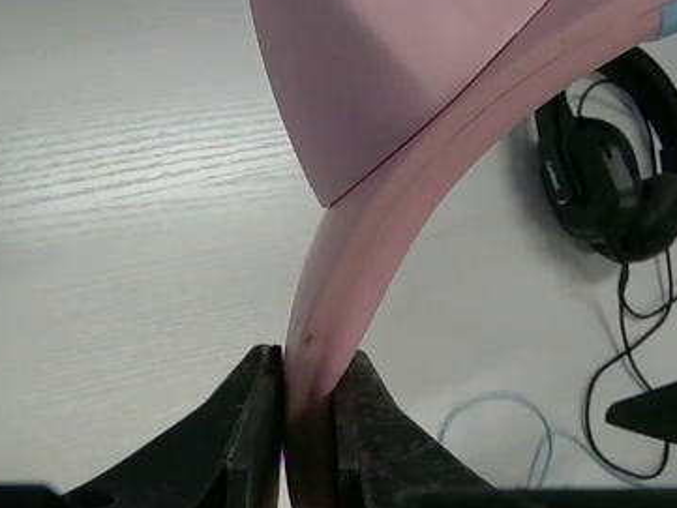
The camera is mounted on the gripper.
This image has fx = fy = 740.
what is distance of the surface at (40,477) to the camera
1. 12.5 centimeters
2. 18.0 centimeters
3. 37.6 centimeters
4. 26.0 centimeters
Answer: 3
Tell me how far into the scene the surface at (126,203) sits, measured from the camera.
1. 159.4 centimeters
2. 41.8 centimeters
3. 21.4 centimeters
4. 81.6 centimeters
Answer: 2
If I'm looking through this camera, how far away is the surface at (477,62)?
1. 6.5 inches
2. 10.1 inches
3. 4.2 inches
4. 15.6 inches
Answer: 3
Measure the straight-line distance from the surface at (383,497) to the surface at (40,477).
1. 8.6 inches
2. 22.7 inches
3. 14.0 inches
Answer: 3
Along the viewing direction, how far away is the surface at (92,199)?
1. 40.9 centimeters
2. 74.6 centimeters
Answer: 1
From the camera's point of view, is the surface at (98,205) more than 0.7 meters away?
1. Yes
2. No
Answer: 2
